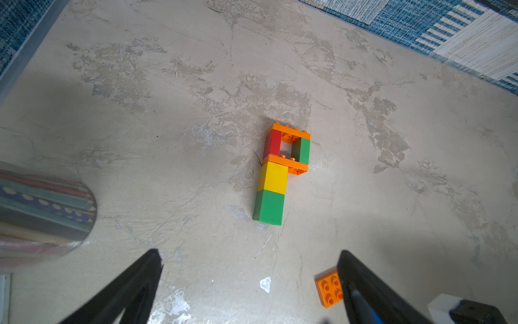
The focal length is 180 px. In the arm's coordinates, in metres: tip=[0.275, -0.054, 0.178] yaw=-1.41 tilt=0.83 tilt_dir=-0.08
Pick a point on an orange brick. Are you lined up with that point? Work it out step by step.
Orange brick: at (328, 282)
Going straight down, the gripper lands at: (220, 238)
Offset right in the picture ~ 0.152 m
Offset up in the picture ~ -0.056 m
Picture right, in the arm's axes = (cos(yaw), sin(yaw)) = (cos(-1.41), sin(-1.41)) = (0.160, -0.987)
Picture up, in the arm's axes = (-sin(yaw), cos(yaw)) = (0.987, 0.160)
Move = offset right * picture right + offset up * picture up = 0.152 * (0.160, -0.987) + (-0.056) * (0.987, 0.160) = (-0.031, -0.159) m
New position = tip + move = (0.275, -0.054) + (-0.031, -0.159) = (0.244, -0.213) m
Length of the move = sqrt((-0.031)**2 + (-0.159)**2) = 0.162 m
Lined up (within 0.02 m)? 0.162 >= 0.02, so no
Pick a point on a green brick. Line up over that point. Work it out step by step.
Green brick: at (268, 207)
Going straight down, the gripper lands at: (220, 238)
Offset right in the picture ~ 0.060 m
Offset up in the picture ~ 0.037 m
Picture right, in the arm's axes = (cos(yaw), sin(yaw)) = (cos(-1.41), sin(-1.41)) = (0.160, -0.987)
Picture up, in the arm's axes = (-sin(yaw), cos(yaw)) = (0.987, 0.160)
Move = offset right * picture right + offset up * picture up = 0.060 * (0.160, -0.987) + 0.037 * (0.987, 0.160) = (0.046, -0.053) m
New position = tip + move = (0.275, -0.054) + (0.046, -0.053) = (0.321, -0.107) m
Length of the move = sqrt(0.046**2 + (-0.053)**2) = 0.070 m
Lined up before the move (within 0.02 m)? 0.070 >= 0.02, so no
